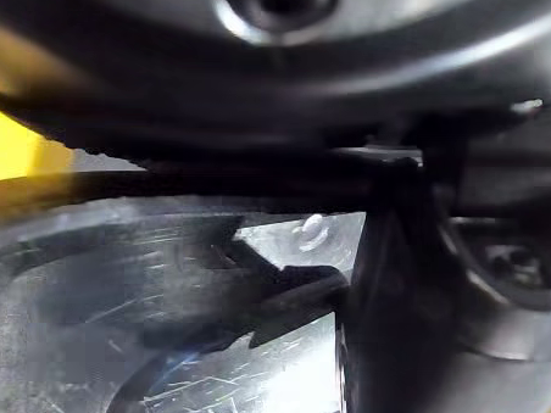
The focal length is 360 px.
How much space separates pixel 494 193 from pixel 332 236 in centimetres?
3.9

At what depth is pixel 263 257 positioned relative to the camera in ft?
0.258

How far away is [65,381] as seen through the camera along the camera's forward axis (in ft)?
0.218

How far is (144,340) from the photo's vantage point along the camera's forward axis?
0.071 metres

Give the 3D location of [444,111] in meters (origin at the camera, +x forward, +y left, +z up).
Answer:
(0.051, -0.023, 0.013)

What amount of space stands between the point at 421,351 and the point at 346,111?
1.60 inches

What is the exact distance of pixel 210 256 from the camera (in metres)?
0.072

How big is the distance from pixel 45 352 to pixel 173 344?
0.023 metres

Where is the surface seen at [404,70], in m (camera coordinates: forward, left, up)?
(0.051, -0.017, 0.018)

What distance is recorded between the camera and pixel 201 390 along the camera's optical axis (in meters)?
0.081

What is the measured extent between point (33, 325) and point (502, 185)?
8.1cm

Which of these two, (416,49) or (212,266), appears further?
(212,266)

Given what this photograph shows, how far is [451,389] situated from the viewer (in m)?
0.058

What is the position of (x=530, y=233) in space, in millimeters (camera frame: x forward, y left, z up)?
(53, -37, -4)

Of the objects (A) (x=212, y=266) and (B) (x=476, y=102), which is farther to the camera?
(A) (x=212, y=266)

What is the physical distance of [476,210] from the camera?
53mm

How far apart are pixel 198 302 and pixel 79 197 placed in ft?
0.099

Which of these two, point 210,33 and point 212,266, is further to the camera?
point 212,266

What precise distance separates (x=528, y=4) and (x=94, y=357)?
8.6 centimetres

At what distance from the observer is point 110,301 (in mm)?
67

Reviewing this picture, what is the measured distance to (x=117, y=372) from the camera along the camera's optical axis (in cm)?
7.1
